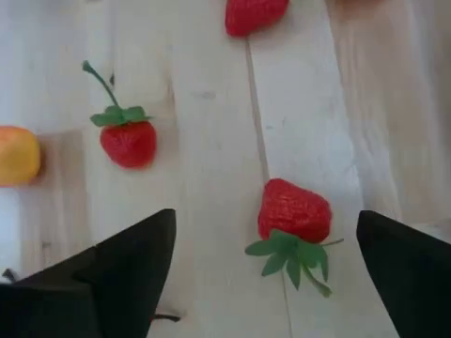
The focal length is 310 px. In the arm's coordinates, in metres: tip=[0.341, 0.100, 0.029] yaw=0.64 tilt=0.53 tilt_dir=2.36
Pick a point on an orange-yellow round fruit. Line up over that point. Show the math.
Orange-yellow round fruit: pixel (2, 156)
Going straight down, the gripper lands at: (267, 221)
Gap right in the image ~ -0.122 m
Gap up in the image ~ 0.029 m
Image right, in the arm's axes = (cos(yaw), sin(yaw)) = (cos(0.64), sin(0.64)) = (0.802, 0.597)
Image up, in the arm's axes = (-sin(yaw), cos(yaw)) = (-0.597, 0.802)
Move = gap right * image right + gap up * image up = -0.122 * (0.802, 0.597) + 0.029 * (-0.597, 0.802) = (-0.115, -0.050) m
Target = tip + move = (0.341, 0.100) + (-0.115, -0.050) = (0.226, 0.050) m
Length of the move = sqrt((-0.115)**2 + (-0.050)**2) = 0.125 m
Lined up already (within 0.02 m)? 0.125 >= 0.02, so no
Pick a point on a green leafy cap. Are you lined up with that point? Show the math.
Green leafy cap: pixel (284, 246)
Going straight down, the gripper lands at: (267, 221)
Gap right in the image ~ 0.007 m
Gap up in the image ~ -0.011 m
Image right, in the arm's axes = (cos(yaw), sin(yaw)) = (cos(0.64), sin(0.64)) = (0.802, 0.597)
Image up, in the arm's axes = (-sin(yaw), cos(yaw)) = (-0.597, 0.802)
Move = gap right * image right + gap up * image up = 0.007 * (0.802, 0.597) + (-0.011) * (-0.597, 0.802) = (0.012, -0.005) m
Target = tip + move = (0.341, 0.100) + (0.012, -0.005) = (0.353, 0.095) m
Length of the move = sqrt(0.012**2 + (-0.005)**2) = 0.013 m
Lined up (within 0.02 m)? 0.013 < 0.02, so yes
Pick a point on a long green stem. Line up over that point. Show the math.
Long green stem: pixel (101, 82)
Going straight down, the gripper lands at: (267, 221)
Gap right in the image ~ -0.090 m
Gap up in the image ~ 0.075 m
Image right, in the arm's axes = (cos(yaw), sin(yaw)) = (cos(0.64), sin(0.64)) = (0.802, 0.597)
Image up, in the arm's axes = (-sin(yaw), cos(yaw)) = (-0.597, 0.802)
Move = gap right * image right + gap up * image up = -0.090 * (0.802, 0.597) + 0.075 * (-0.597, 0.802) = (-0.117, 0.006) m
Target = tip + move = (0.341, 0.100) + (-0.117, 0.006) = (0.224, 0.106) m
Length of the move = sqrt((-0.117)**2 + 0.006**2) = 0.117 m
Lined up already (within 0.02 m)? 0.117 >= 0.02, so no
